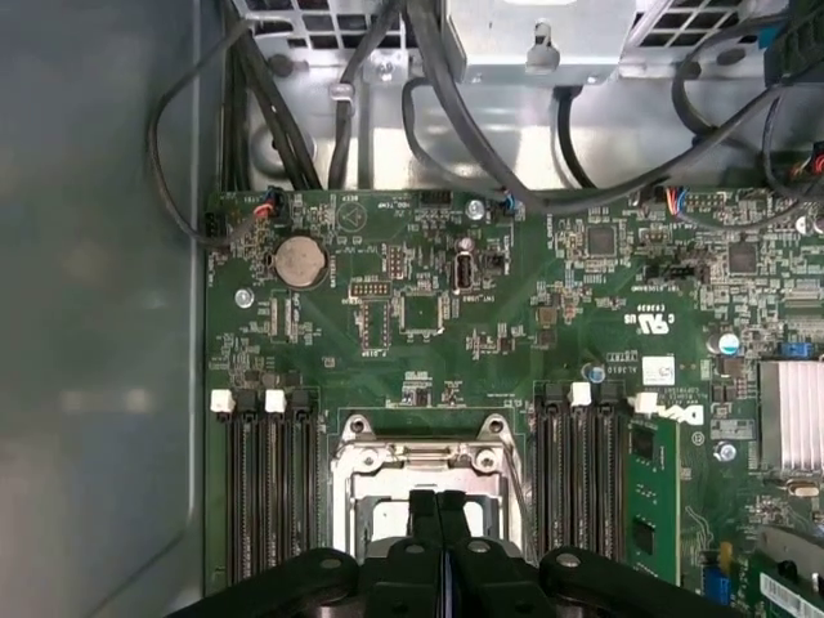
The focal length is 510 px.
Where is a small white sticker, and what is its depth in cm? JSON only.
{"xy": [657, 367], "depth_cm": 20.6}
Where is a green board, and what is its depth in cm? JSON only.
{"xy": [616, 289], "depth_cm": 20.8}
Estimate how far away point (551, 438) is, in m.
0.203
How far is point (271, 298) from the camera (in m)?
0.209
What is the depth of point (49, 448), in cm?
12.3
